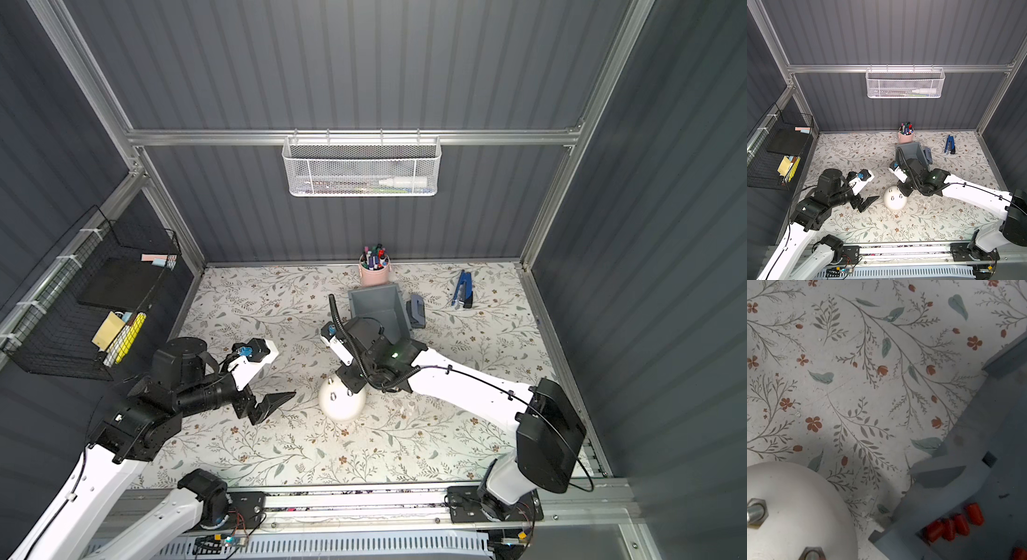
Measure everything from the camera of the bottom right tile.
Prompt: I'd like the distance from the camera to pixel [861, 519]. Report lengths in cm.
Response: 24.2 centimeters

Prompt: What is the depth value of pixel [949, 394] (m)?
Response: 0.299 meters

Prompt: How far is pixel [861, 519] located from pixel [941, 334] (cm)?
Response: 21.2 centimeters

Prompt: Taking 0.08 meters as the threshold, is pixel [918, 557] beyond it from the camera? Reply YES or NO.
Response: YES

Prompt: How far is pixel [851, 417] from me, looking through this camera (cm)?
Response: 26.4 centimeters

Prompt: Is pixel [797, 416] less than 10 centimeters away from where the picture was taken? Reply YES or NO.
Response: NO

